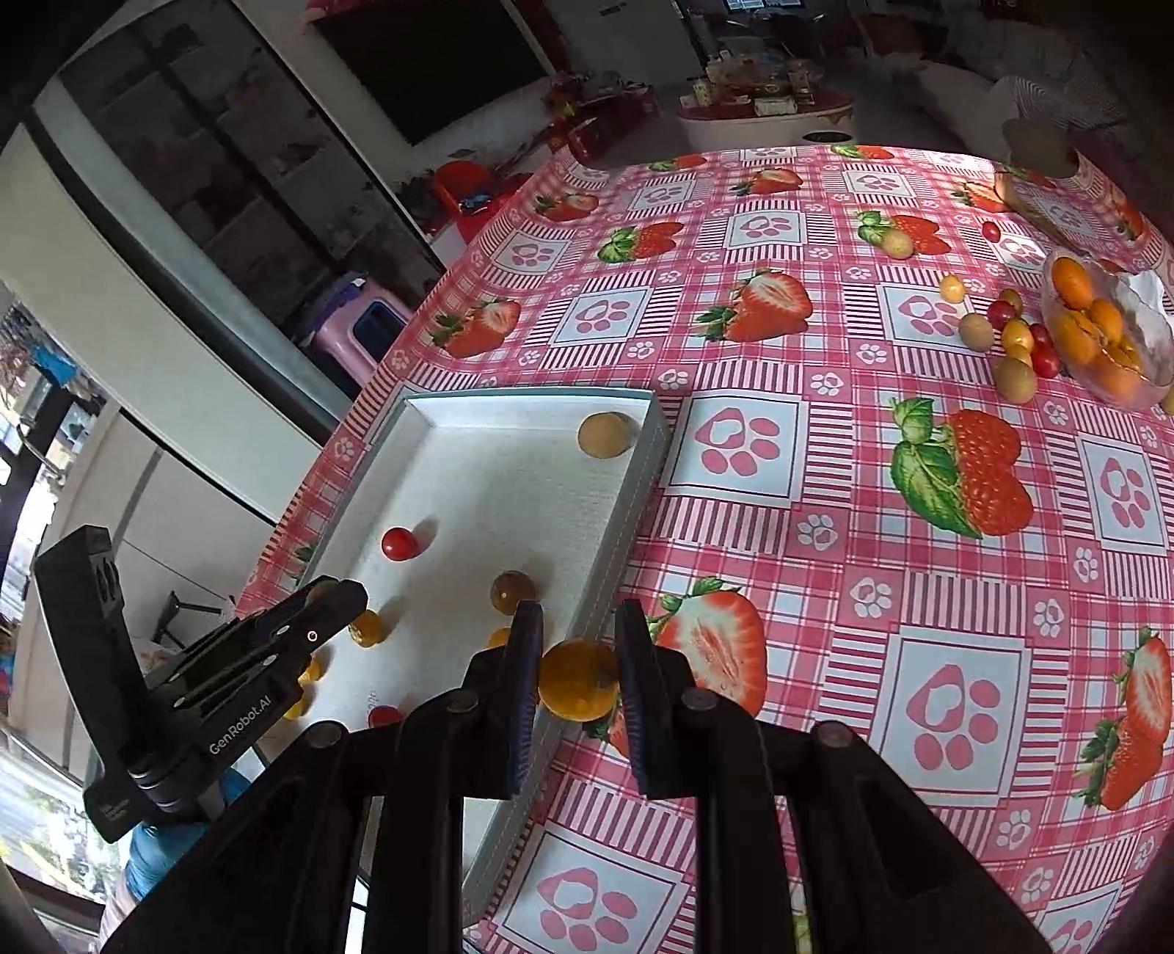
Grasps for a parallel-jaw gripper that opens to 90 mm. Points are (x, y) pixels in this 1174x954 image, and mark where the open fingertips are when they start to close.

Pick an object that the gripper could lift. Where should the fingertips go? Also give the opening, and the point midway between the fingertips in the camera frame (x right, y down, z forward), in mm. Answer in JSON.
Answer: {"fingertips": [[389, 578], [424, 522]], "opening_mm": 44, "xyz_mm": [-110, 32, 279]}

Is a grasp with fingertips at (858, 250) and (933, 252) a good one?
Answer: Yes

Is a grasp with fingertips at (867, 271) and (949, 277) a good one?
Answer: No

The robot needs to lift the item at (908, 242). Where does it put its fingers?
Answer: [[856, 250], [937, 255]]

